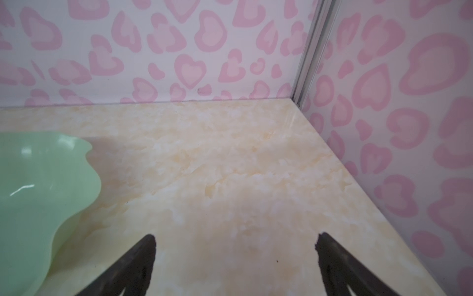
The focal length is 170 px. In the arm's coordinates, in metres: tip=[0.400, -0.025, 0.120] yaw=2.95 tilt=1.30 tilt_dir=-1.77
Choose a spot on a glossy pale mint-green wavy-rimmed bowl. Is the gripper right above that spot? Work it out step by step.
Glossy pale mint-green wavy-rimmed bowl: pixel (64, 179)
Spot straight below the gripper: (228, 286)
Error right in the picture ≈ -0.208 m
Error up in the picture ≈ 0.093 m
Picture right, in the arm's axes = (cos(yaw), sin(yaw)) = (cos(2.95), sin(2.95)) = (-0.982, 0.190)
Picture up, in the arm's axes = (-sin(yaw), cos(yaw)) = (-0.190, -0.982)
Move = error right × picture right + error up × picture up = -0.208 × (-0.982, 0.190) + 0.093 × (-0.190, -0.982) = (0.187, -0.131) m
New position = tip + move = (0.400, -0.025) + (0.187, -0.131) = (0.587, -0.156) m
Length of the move = √(0.187² + (-0.131)²) = 0.228 m
Lined up (within 0.02 m)? 0.228 ≥ 0.02, so no
